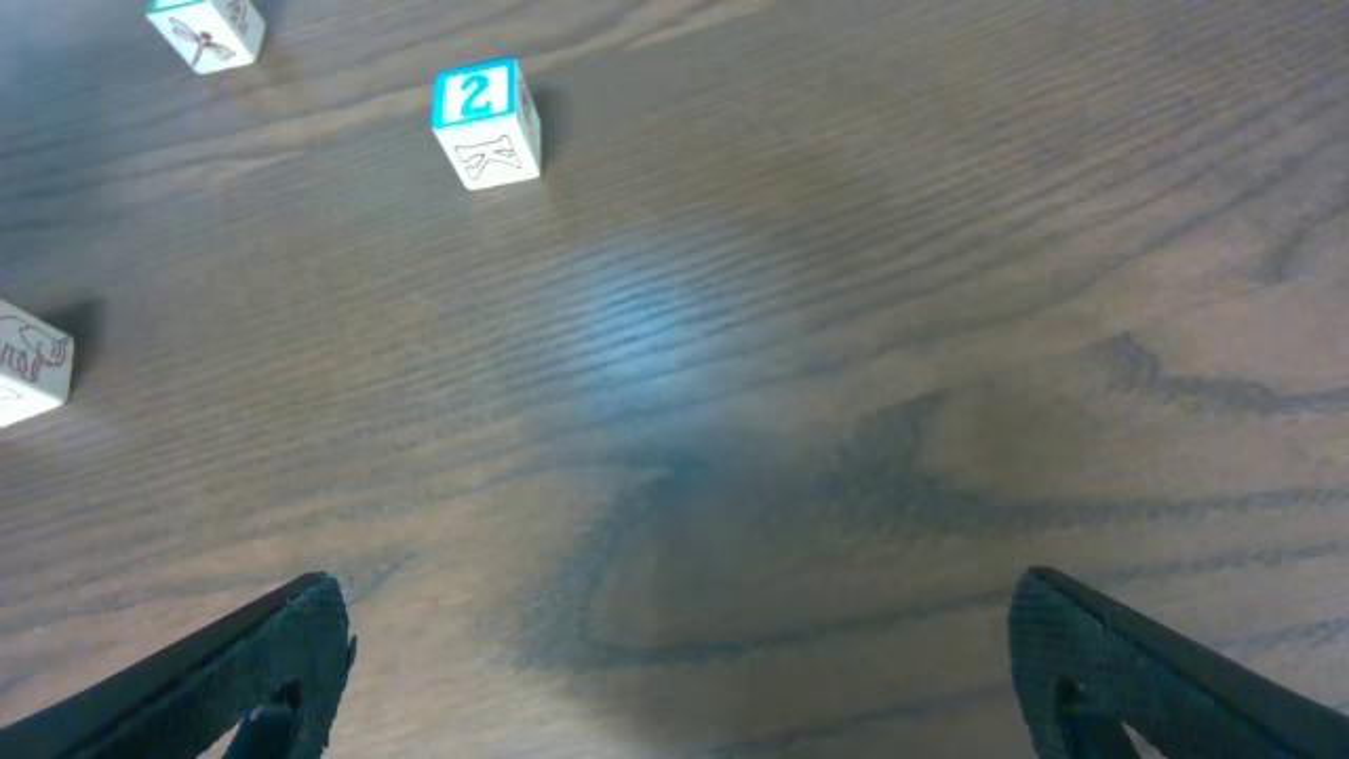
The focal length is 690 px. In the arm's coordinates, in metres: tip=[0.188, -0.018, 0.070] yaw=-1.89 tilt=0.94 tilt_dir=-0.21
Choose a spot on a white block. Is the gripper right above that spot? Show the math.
White block: at (213, 30)
Going straight down, the gripper lands at: (721, 682)
Error right in the image ≈ -0.209 m
Error up in the image ≈ 0.257 m
Image right, in the arm's axes = (cos(yaw), sin(yaw)) = (cos(-1.89), sin(-1.89)) = (-0.314, -0.949)
Image up, in the arm's axes = (-sin(yaw), cos(yaw)) = (0.949, -0.314)
Move = error right × image right + error up × image up = -0.209 × (-0.314, -0.949) + 0.257 × (0.949, -0.314) = (0.310, 0.118) m
Target = tip + move = (0.188, -0.018) + (0.310, 0.118) = (0.498, 0.100) m
Length of the move = √(0.310² + 0.118²) = 0.332 m
Lined up (within 0.02 m)? 0.332 ≥ 0.02, so no
